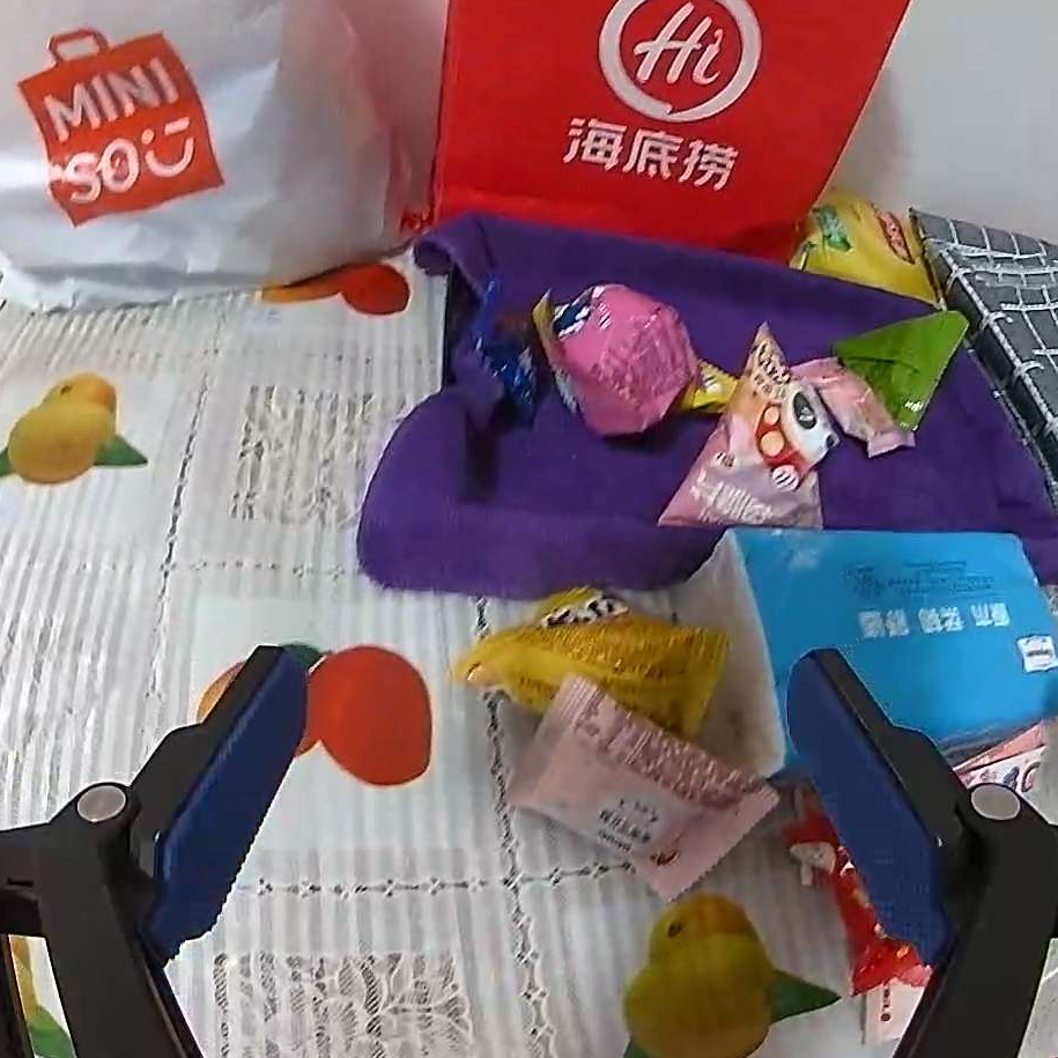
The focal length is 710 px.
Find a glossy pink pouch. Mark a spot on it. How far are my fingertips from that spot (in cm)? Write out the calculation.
Where the fingertips would meet: at (545, 651), depth ≈ 13.1 cm
Glossy pink pouch: at (619, 357), depth ≈ 29.5 cm
Forward = object depth - fingertip depth = 29.5 - 13.1 = 16.4 cm
Right of the fingertips ≈ 3.0 cm
Down from the fingertips ≈ -8.0 cm
Straight-line distance = sqrt(forward^2 + right^2 + down^2) = sqrt(16.4^2 + 3.0^2 + (-8.0)^2) = 18.5 cm
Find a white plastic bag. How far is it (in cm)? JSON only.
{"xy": [121, 10], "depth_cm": 20.4}
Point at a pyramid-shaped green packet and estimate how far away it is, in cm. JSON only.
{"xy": [902, 357], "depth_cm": 34.4}
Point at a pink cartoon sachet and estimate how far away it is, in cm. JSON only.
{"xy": [752, 461], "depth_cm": 28.6}
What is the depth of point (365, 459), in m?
0.300
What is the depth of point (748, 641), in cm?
21.9
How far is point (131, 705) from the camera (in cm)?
20.8
